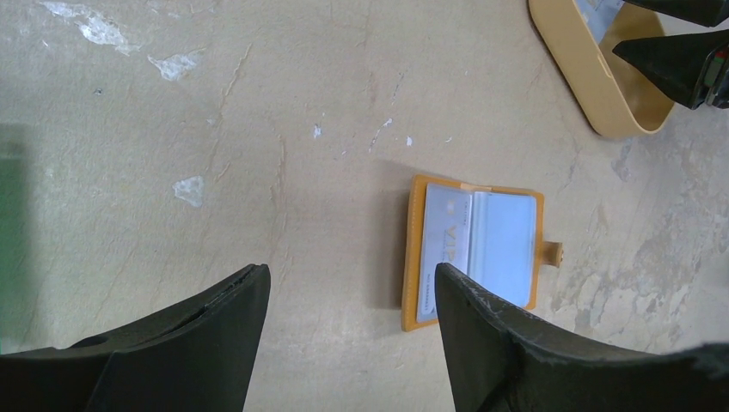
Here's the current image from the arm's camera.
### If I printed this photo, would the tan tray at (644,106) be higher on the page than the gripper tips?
Yes.

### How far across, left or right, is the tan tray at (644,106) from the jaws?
29.4 cm to the right.

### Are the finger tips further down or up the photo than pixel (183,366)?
Up.

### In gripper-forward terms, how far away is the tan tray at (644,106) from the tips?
About 25.4 cm.

